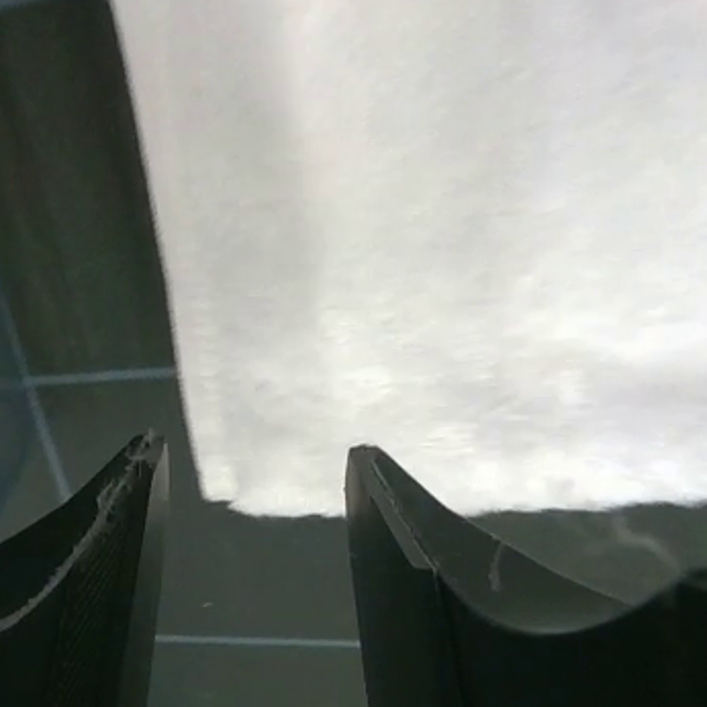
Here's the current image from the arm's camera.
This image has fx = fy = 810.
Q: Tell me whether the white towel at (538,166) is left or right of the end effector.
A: Right.
